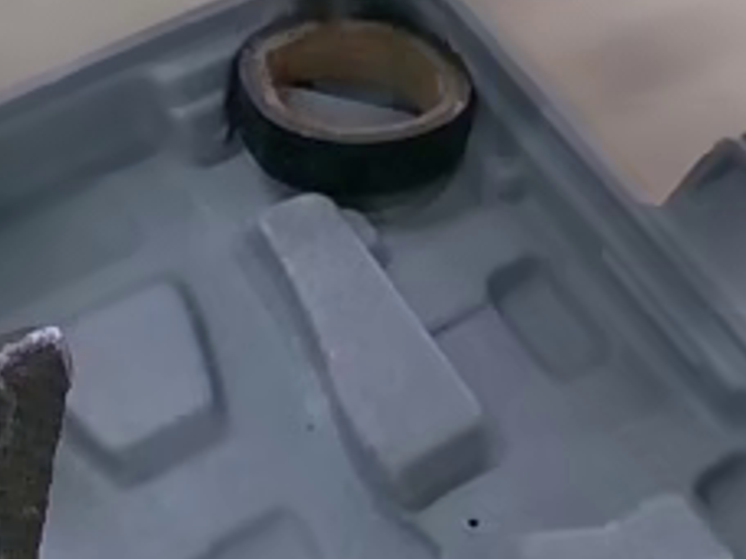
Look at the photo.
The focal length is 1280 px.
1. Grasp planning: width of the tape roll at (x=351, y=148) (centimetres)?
4.5
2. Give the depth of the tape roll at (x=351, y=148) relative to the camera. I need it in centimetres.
22.4
